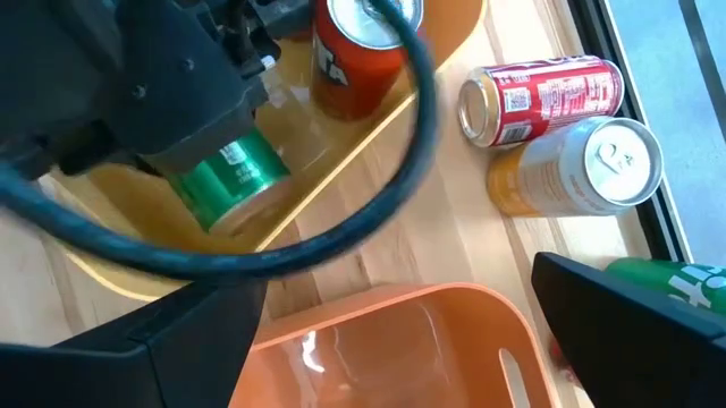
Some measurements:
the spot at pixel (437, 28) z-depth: 25.4 cm
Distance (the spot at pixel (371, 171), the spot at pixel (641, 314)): 26.5 cm
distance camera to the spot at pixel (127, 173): 27.9 cm
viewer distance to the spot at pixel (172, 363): 6.4 cm
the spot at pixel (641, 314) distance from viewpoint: 6.9 cm
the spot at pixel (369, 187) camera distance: 32.3 cm
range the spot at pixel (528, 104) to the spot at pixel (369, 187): 14.3 cm
